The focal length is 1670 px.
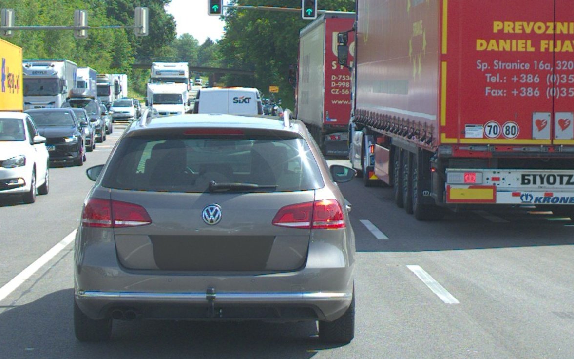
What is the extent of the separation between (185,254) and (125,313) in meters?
0.47

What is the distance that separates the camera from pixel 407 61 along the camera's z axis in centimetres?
2423

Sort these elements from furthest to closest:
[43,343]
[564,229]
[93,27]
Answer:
[93,27] → [564,229] → [43,343]

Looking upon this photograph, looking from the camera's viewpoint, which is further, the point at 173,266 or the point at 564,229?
the point at 564,229

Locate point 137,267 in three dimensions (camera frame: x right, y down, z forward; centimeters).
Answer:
(-84, 49, 943)

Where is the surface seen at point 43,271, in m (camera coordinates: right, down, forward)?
(-2.22, 0.84, 15.20)

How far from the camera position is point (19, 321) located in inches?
463

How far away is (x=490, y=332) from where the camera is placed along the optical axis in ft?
37.3

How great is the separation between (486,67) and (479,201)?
148 cm

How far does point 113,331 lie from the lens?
10263 millimetres

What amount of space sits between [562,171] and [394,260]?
6.24 meters

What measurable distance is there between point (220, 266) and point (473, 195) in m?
9.57

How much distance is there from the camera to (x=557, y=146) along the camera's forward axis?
18423 millimetres

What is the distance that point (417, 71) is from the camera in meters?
22.9

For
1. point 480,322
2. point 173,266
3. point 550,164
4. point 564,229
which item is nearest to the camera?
point 173,266

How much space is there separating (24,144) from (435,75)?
331 inches

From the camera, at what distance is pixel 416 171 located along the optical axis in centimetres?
2406

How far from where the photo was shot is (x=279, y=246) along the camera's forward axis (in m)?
9.51

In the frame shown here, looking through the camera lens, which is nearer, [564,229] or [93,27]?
[564,229]

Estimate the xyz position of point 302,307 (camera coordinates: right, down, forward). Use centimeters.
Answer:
(9, 71, 938)

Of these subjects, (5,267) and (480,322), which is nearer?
(480,322)

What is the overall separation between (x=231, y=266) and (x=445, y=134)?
10.3 meters

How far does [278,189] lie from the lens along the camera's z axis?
31.1 feet
